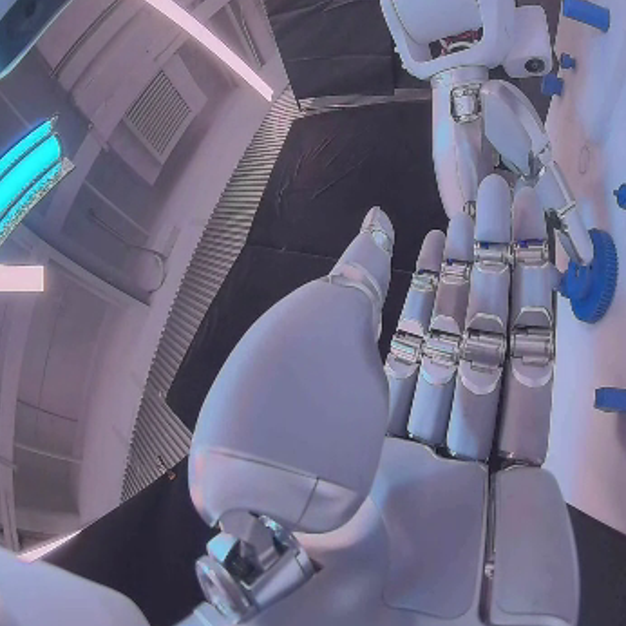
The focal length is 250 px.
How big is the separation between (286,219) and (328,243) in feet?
0.858

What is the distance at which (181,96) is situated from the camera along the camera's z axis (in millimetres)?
1558

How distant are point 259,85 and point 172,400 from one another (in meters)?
1.736

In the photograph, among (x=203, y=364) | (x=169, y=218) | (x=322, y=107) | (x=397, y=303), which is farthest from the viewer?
(x=169, y=218)

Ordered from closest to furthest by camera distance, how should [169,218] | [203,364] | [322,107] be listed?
[203,364] → [322,107] → [169,218]

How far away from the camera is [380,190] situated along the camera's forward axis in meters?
0.880

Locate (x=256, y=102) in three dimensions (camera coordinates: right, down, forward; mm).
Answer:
(-520, -1357, 1714)

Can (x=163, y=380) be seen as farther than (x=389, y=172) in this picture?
Yes

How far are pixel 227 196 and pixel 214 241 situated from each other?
265mm

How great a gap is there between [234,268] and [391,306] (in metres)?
0.752

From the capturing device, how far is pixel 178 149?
175.1cm

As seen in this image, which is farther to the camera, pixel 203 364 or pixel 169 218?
pixel 169 218

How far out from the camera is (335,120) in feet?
3.758

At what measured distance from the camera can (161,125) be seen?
1.529 metres

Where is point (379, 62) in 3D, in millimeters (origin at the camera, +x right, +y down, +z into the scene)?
(274, -957, 896)

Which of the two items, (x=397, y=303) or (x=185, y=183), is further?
(x=185, y=183)

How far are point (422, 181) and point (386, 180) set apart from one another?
0.147m

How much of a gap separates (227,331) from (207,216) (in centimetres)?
75.6

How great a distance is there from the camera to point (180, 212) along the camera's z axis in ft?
5.376

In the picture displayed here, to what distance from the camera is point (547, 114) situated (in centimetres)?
19.5

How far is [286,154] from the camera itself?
1.235 metres

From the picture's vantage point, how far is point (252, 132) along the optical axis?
1.540 m

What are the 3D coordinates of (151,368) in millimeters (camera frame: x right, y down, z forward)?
(-947, 260, 1278)
